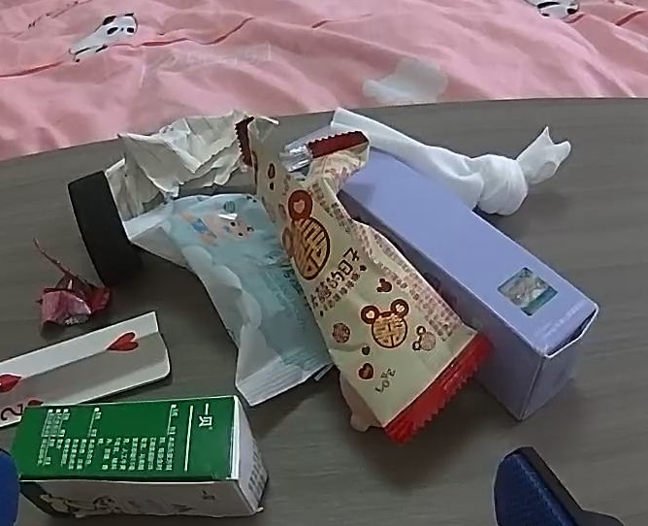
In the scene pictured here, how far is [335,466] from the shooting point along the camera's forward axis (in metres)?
0.204

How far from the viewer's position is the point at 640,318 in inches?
9.30

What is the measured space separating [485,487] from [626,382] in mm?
75

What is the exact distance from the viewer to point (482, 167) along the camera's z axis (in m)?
0.267

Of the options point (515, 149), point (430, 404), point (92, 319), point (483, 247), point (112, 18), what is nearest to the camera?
point (430, 404)

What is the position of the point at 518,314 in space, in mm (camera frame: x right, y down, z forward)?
(65, 17, 190)

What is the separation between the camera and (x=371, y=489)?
196 mm

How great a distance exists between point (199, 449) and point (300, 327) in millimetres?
68

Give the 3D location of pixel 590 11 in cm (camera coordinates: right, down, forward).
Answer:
(32.2, -29.7, 61.4)

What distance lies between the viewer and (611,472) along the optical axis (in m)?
0.190

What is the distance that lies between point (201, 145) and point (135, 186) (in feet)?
0.120

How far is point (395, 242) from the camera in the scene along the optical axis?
22.3 centimetres

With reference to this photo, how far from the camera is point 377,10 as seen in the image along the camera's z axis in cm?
63.3

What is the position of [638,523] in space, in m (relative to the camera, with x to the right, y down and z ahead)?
(0.114, 0.089, 0.175)

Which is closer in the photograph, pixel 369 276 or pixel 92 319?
pixel 369 276

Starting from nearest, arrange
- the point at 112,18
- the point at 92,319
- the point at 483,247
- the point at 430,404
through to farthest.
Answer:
the point at 430,404 < the point at 483,247 < the point at 92,319 < the point at 112,18

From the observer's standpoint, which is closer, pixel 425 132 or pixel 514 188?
pixel 514 188

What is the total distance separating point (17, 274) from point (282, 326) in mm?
163

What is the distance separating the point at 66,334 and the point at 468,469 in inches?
7.25

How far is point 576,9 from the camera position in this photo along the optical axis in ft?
2.057

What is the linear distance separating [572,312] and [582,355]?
0.160 feet

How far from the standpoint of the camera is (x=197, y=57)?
60.7 cm

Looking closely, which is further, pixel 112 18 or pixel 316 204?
pixel 112 18
